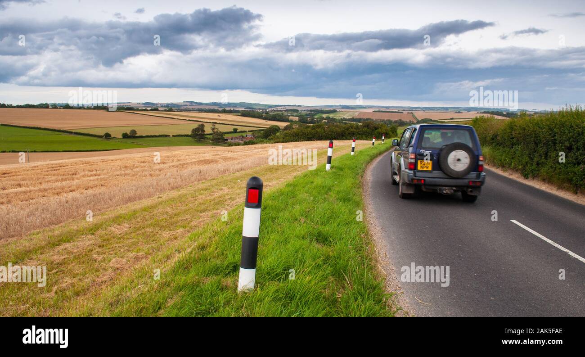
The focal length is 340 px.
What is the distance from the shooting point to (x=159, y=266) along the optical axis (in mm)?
4066

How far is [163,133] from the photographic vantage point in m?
53.3

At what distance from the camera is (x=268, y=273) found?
12.3 feet

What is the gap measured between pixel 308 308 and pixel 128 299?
1656 mm

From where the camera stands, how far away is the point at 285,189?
28.7 ft

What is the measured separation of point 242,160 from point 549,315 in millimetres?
18127

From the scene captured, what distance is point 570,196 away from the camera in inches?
403

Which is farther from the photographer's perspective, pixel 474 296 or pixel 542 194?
pixel 542 194

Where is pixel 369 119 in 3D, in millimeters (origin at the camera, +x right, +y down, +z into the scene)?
(16774, -12986, 74625)

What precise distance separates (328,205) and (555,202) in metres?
6.77

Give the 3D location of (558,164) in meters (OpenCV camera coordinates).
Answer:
(8.89, -0.45, 11.41)

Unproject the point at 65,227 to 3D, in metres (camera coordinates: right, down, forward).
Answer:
(-4.14, 0.89, 6.23)

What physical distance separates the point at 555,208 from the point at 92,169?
2010 cm

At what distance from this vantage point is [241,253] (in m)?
3.31

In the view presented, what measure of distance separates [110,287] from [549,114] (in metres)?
16.2

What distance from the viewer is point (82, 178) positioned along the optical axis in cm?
1534

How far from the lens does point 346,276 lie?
12.6ft

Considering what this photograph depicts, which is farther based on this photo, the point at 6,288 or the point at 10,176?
the point at 10,176

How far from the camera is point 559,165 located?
11.3 meters

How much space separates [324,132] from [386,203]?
62.3m
